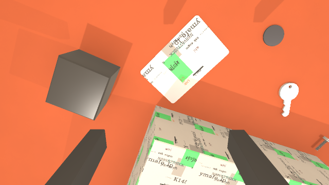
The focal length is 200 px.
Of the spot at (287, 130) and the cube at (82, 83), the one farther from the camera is the spot at (287, 130).
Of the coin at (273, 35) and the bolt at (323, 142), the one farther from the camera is the bolt.
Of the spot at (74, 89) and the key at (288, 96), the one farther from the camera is the key at (288, 96).
